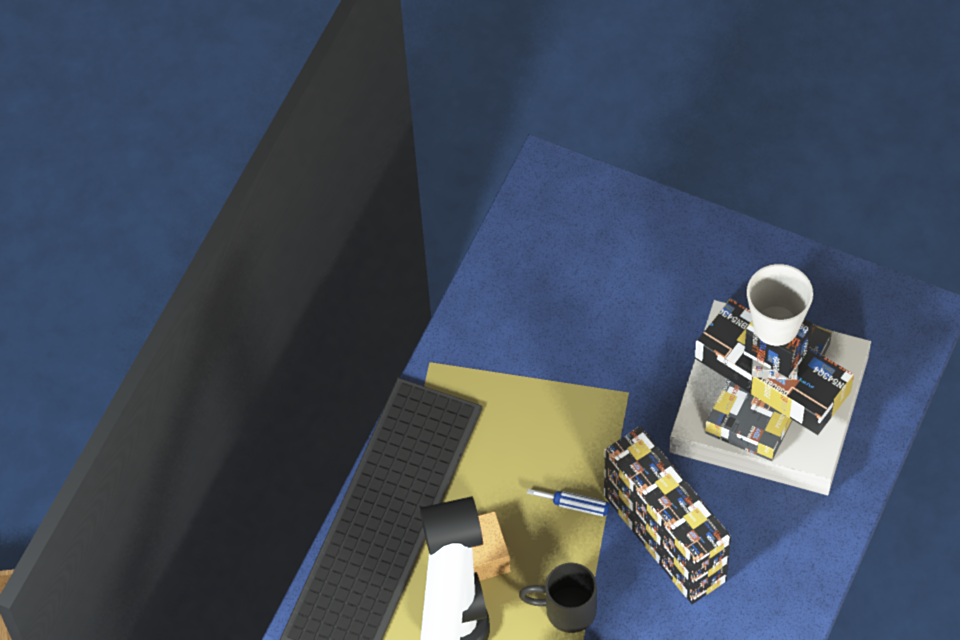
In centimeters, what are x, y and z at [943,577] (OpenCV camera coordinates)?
(77.2, 42.9, 504.9)

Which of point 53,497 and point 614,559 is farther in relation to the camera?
point 53,497

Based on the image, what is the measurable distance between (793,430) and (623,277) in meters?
0.36

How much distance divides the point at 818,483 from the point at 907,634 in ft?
2.87

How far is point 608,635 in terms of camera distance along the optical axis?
13.609ft

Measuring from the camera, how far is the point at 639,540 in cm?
421.4

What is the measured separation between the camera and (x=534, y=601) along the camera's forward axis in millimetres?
4146

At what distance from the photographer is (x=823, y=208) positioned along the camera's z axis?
17.695 feet

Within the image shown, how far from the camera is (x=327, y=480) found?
16.381 ft

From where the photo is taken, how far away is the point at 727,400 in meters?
4.21

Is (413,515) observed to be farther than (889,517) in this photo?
No

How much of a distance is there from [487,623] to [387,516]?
220mm

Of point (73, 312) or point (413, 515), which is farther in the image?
point (73, 312)

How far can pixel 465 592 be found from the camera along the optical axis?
156.65 inches

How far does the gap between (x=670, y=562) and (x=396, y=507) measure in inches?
15.50

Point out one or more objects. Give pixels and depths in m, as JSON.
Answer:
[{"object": "keyboard", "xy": [383, 516], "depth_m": 4.227}, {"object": "box", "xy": [784, 395], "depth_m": 4.150}]

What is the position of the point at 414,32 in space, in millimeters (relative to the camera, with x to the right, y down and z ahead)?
(-121, -531, 5600)

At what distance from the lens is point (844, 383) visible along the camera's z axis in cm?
415.5
